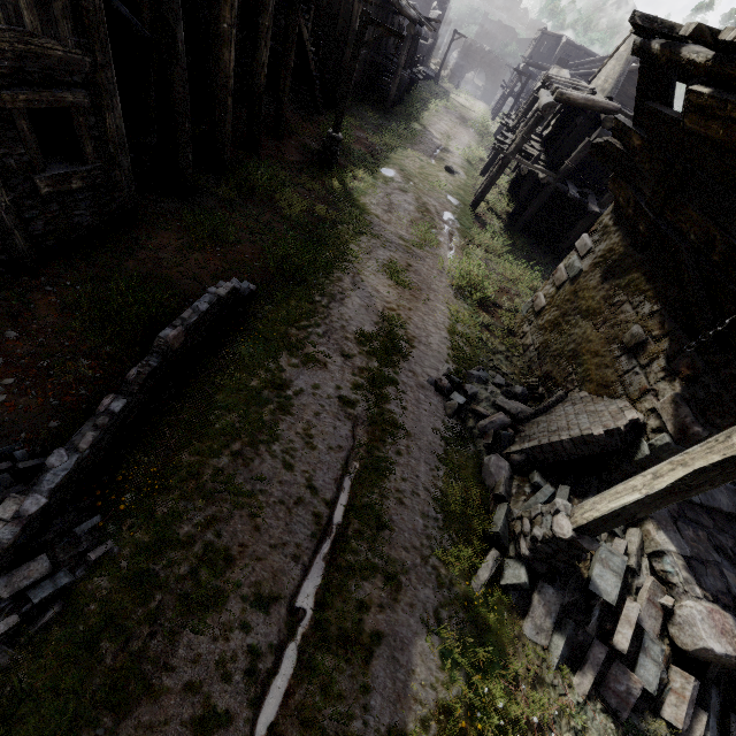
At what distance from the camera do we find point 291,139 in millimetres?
15344

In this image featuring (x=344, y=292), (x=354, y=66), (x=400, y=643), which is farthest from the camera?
(x=354, y=66)

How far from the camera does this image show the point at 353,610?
4188 mm

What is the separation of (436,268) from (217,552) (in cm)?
1001

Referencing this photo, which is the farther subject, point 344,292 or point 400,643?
point 344,292

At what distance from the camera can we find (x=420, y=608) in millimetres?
4426

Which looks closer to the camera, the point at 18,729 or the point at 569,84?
the point at 18,729

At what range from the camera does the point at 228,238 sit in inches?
339

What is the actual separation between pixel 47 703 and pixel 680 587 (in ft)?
23.8

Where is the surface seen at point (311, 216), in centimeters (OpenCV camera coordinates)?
(-175, -466, 1134)

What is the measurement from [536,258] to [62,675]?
19.0 m

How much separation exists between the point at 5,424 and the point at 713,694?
9.56 meters

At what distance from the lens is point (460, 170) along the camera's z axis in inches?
850

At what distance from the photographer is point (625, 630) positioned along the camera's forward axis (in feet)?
15.8

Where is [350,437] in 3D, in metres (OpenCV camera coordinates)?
(-0.29, 1.11, 5.89)

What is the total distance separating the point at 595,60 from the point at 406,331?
4620cm

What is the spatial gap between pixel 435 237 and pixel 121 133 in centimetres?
977

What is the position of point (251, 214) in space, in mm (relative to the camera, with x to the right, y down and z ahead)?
(-3169, -4169, 9992)

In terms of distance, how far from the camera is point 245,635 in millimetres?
3670

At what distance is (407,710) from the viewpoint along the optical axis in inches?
146

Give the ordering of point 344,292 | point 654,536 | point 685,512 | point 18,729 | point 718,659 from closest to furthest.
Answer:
point 18,729
point 718,659
point 654,536
point 685,512
point 344,292

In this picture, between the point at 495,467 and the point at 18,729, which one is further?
the point at 495,467

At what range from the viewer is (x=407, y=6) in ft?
70.4
